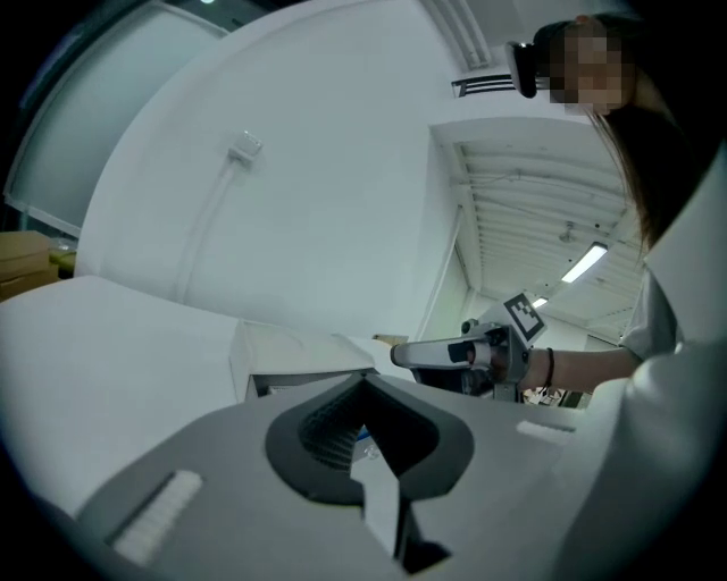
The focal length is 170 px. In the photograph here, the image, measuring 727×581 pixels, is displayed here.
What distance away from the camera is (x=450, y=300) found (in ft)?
9.87

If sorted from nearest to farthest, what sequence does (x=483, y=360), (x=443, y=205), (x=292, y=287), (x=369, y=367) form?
1. (x=483, y=360)
2. (x=369, y=367)
3. (x=292, y=287)
4. (x=443, y=205)

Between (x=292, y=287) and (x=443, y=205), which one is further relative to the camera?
(x=443, y=205)

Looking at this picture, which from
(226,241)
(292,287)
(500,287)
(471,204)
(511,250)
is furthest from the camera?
(500,287)

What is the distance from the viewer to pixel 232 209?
0.42m

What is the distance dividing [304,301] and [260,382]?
0.54 meters

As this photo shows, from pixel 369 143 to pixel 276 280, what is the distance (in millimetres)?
782

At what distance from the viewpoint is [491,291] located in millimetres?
4108

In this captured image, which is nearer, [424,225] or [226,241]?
[226,241]

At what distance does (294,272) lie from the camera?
0.64 m

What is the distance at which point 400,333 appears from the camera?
4.854ft

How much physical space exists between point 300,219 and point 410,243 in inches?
33.13

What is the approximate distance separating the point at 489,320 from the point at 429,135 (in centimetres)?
154.6

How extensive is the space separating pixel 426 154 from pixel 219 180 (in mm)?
1337

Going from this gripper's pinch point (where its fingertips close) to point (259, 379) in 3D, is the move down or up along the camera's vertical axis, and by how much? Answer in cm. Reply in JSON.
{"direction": "down", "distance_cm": 6.5}

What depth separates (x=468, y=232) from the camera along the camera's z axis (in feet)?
7.27

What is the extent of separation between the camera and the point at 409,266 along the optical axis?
1273 millimetres

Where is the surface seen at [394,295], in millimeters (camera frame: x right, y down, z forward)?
(222, 49, 1229)

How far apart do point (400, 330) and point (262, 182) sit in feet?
4.59

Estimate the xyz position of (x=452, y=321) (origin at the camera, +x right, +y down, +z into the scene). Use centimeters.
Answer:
(207.4, 77.4, 372.5)

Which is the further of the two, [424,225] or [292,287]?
[424,225]

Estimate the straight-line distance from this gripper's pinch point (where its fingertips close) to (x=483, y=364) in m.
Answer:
0.14

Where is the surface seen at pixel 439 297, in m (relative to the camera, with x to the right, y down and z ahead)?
(1.127, 0.137, 2.460)

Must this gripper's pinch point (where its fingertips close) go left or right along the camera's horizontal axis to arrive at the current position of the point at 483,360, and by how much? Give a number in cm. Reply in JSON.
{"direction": "right", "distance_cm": 12.6}

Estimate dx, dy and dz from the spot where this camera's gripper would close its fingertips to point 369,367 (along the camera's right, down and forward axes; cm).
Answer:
(0.3, 10.2, 21.1)

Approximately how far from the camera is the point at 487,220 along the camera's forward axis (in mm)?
2023

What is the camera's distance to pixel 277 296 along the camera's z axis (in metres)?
0.61
